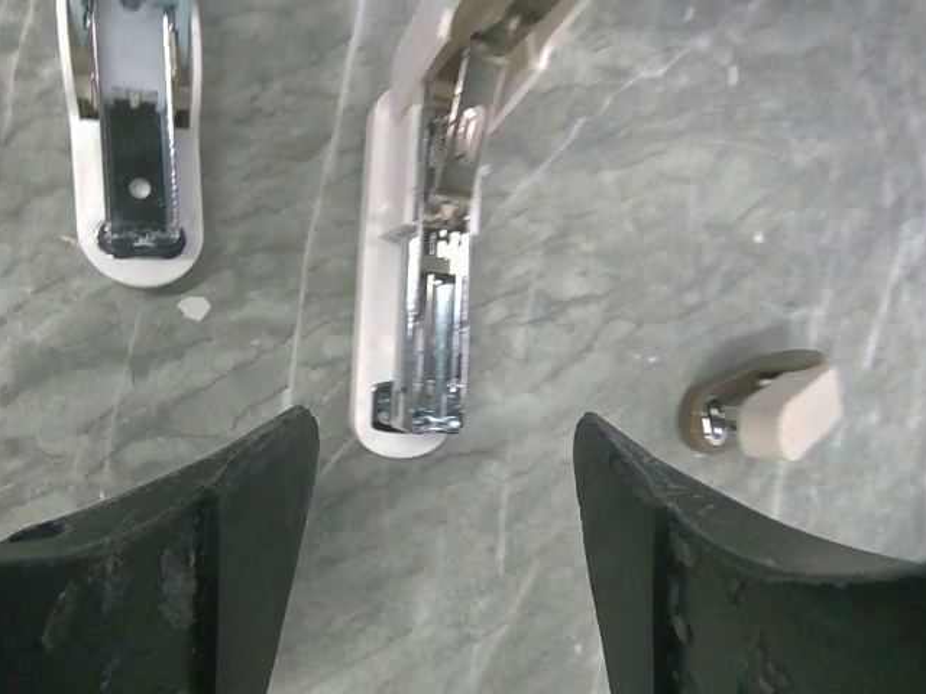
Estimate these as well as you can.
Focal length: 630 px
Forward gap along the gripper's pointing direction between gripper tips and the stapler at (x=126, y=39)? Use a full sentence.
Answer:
Only counting the approach direction, the stapler at (x=126, y=39) is forward of the fingertip plane by 2.3 inches.
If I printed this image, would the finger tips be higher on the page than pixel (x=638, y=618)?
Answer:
Yes.
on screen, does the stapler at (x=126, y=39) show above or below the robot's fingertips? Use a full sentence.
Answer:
In the picture, the stapler at (x=126, y=39) is above the robot's fingertips.
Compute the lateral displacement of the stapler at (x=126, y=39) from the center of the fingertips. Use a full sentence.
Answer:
The left/right gap between the gripper fingers and the stapler at (x=126, y=39) measures 2.7 inches to the left.
